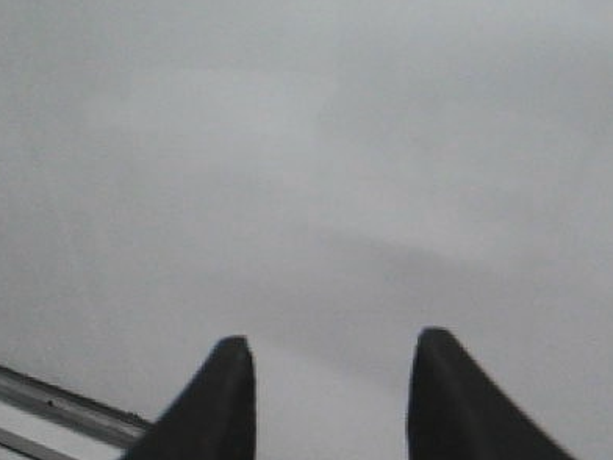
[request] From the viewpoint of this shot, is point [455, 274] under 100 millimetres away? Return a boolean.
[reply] False
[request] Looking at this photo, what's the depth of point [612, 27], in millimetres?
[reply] 155 millimetres.
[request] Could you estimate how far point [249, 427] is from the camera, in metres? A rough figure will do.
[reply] 0.11 metres.
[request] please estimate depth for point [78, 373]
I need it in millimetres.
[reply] 353 millimetres.
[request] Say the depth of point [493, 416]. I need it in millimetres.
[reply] 89 millimetres.
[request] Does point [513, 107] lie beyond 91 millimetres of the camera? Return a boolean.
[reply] True
